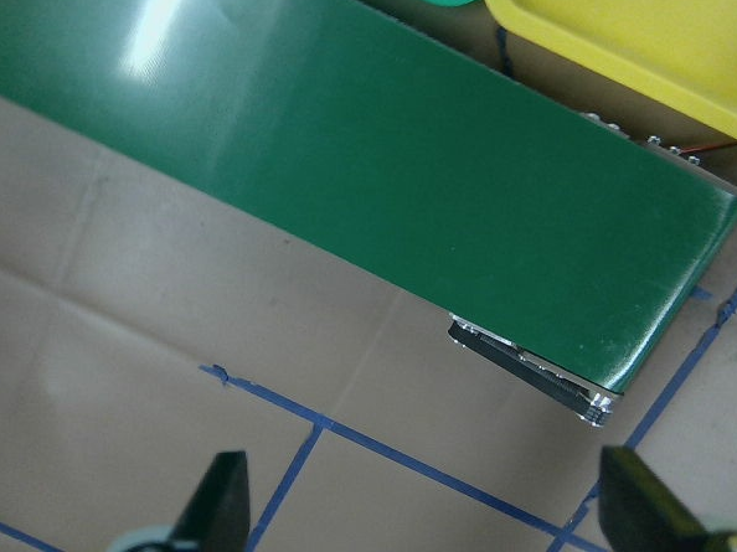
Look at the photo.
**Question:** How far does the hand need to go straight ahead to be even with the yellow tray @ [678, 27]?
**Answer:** 25.3 cm

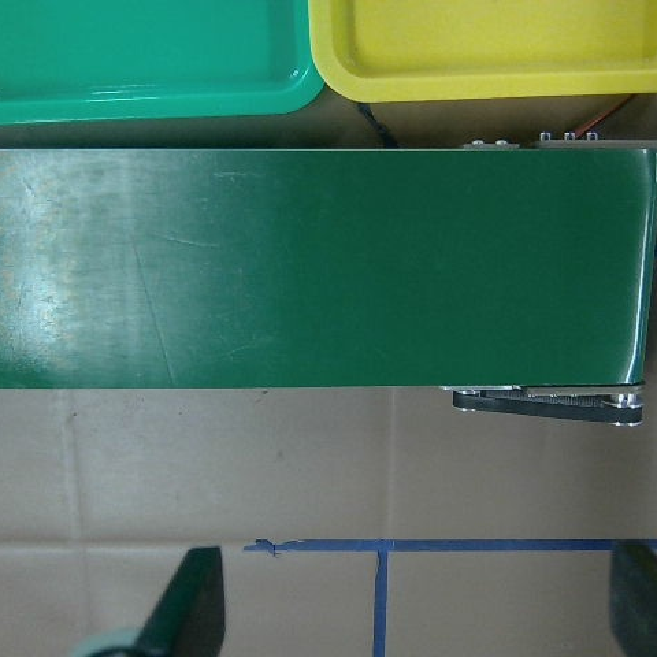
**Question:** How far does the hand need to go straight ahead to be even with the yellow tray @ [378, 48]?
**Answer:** 28.7 cm

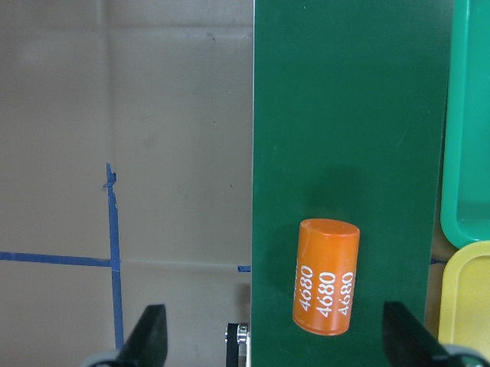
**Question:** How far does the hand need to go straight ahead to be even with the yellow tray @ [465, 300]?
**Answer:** 19.7 cm

